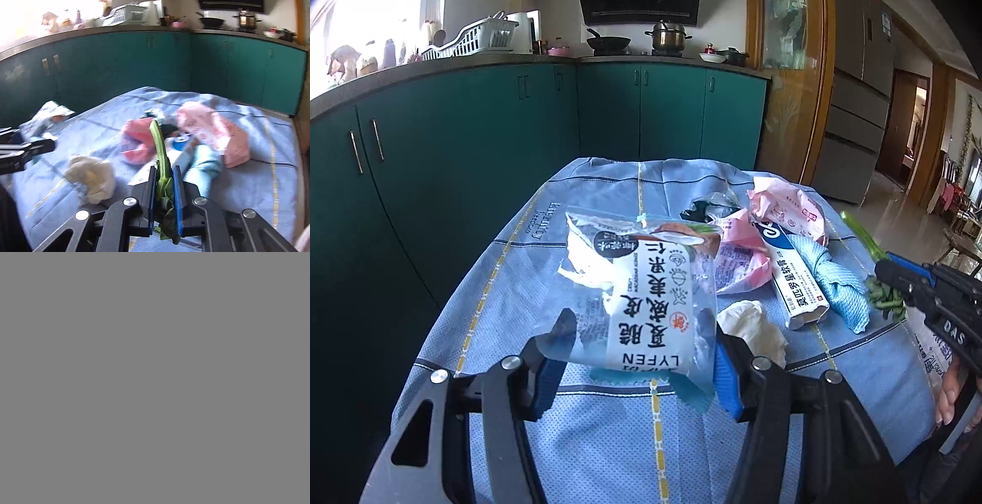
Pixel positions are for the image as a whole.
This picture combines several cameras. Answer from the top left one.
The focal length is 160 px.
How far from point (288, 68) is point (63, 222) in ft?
5.922

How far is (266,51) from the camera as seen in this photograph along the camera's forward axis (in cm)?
113.8

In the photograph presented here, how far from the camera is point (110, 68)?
34.95 inches

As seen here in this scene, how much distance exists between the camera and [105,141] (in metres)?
0.315

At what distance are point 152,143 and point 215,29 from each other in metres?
1.825

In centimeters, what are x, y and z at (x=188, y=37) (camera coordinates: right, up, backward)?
(34.5, 95.8, -150.3)

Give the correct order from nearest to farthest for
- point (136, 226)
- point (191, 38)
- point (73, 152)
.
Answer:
point (136, 226)
point (73, 152)
point (191, 38)

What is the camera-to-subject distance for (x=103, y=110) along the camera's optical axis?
456 mm

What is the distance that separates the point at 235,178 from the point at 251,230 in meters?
0.177

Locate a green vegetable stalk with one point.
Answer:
(158, 144)

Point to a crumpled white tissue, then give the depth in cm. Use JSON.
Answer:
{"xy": [92, 175], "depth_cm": 19.2}

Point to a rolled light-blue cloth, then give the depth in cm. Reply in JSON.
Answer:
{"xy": [203, 167], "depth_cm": 19.6}

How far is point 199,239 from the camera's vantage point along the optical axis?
136 millimetres

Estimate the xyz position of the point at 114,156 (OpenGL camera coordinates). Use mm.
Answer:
(-73, -53, -275)

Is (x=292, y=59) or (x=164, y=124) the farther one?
(x=292, y=59)

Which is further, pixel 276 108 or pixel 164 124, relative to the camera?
pixel 276 108

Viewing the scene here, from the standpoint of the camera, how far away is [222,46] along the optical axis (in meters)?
1.398

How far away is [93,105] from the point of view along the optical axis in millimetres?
872

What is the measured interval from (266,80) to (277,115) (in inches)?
15.08

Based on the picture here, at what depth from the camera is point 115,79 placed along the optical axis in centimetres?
95.0
